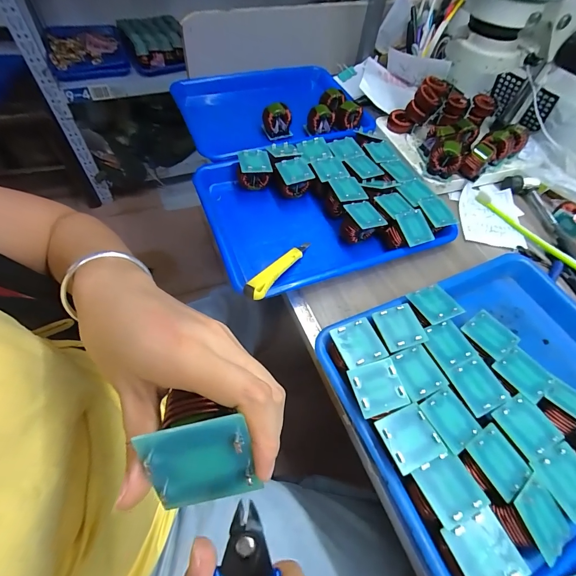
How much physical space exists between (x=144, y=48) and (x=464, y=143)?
1.226 meters

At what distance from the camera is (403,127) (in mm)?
583

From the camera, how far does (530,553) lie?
9.75 inches

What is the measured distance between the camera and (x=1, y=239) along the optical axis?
24.5 cm

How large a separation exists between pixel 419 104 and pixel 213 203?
40.9 centimetres

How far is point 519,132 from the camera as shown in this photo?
1.745 feet

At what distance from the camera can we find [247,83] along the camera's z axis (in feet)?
2.210

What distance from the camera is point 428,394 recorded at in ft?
0.982

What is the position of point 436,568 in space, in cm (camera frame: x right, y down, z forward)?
(11.5, 21.7, 24.5)

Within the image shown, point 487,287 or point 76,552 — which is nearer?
point 76,552

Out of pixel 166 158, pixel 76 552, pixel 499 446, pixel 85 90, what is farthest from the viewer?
pixel 166 158

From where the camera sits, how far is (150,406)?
153 mm

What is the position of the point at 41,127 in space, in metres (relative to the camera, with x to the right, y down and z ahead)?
(-0.950, -0.619, 1.222)

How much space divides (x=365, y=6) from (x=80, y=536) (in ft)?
3.035

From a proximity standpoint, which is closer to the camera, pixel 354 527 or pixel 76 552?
pixel 76 552

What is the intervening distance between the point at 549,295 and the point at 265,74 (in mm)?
656

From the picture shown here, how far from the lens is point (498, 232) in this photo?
0.503 metres

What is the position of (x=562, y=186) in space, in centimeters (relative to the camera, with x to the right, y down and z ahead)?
(44.3, -16.5, 51.3)

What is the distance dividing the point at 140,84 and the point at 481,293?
1.339 m

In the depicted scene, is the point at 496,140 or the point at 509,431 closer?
the point at 509,431

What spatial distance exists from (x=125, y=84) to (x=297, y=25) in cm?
82.3

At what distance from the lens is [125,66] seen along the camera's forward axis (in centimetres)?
117.9

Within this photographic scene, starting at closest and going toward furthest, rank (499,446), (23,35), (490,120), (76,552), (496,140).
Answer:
(76,552)
(499,446)
(496,140)
(490,120)
(23,35)
